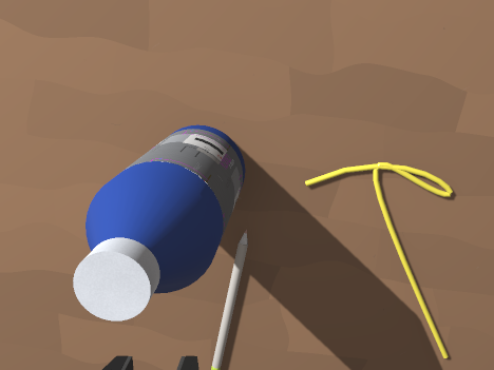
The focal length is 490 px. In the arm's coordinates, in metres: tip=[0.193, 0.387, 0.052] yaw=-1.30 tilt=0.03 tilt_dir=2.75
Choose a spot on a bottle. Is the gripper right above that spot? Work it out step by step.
Bottle: at (158, 221)
Where the gripper would land: (209, 249)
Offset right in the picture ≈ -0.018 m
Offset up in the picture ≈ 0.022 m
Picture right, in the arm's axes = (cos(yaw), sin(yaw)) = (cos(-1.30), sin(-1.30)) = (0.267, -0.964)
Picture up, in the arm's axes = (-sin(yaw), cos(yaw)) = (0.964, 0.267)
Move = offset right · picture right + offset up · picture up = -0.018 · (0.267, -0.964) + 0.022 · (0.964, 0.267) = (0.016, 0.023) m
New position = tip + move = (0.193, 0.387) + (0.016, 0.023) = (0.209, 0.410) m
Length of the move = √(0.016² + 0.023²) = 0.028 m
Lined up (within 0.02 m)? 0.028 ≥ 0.02, so no
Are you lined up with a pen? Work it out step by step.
Pen: at (230, 302)
Where the gripper would land: (209, 249)
Offset right in the picture ≈ -0.010 m (as if seen from straight overhead; perspective puts the point's pixel right of the landing spot)
Offset up in the picture ≈ -0.097 m
Picture right, in the arm's axes = (cos(yaw), sin(yaw)) = (cos(-1.30), sin(-1.30)) = (0.267, -0.964)
Picture up, in the arm's axes = (-sin(yaw), cos(yaw)) = (0.964, 0.267)
Move = offset right · picture right + offset up · picture up = -0.010 · (0.267, -0.964) + (-0.097) · (0.964, 0.267) = (-0.096, -0.016) m
New position = tip + move = (0.193, 0.387) + (-0.096, -0.016) = (0.097, 0.371) m
Length of the move = √((-0.096)² + (-0.016)²) = 0.097 m
Lined up (within 0.02 m)? 0.097 ≥ 0.02, so no
